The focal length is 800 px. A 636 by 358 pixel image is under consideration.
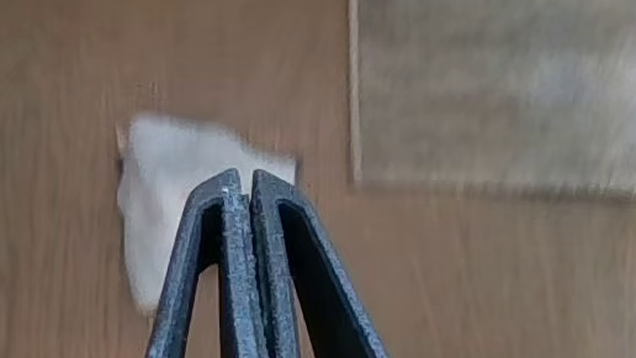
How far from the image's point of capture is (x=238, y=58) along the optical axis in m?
0.711

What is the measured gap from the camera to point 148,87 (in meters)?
0.690

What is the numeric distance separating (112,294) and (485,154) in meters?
0.337

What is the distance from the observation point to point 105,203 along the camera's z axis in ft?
2.162

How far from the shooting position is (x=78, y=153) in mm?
664

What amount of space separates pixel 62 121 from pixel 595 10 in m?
0.479

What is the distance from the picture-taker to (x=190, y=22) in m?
0.710

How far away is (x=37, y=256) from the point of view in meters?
0.636

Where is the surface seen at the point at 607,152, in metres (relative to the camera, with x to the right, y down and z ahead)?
(0.240, -0.020, 0.742)

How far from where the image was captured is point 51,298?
0.631 metres

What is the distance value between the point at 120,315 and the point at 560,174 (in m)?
0.391

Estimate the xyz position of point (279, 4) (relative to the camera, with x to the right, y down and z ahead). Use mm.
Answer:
(-38, -152, 729)

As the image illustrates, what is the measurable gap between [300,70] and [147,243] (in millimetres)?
211

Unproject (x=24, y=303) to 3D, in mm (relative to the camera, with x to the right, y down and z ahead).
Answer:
(-241, 101, 625)

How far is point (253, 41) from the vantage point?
717 mm

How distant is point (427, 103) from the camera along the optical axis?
724mm

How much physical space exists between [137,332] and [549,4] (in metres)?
0.461

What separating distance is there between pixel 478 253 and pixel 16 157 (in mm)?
399
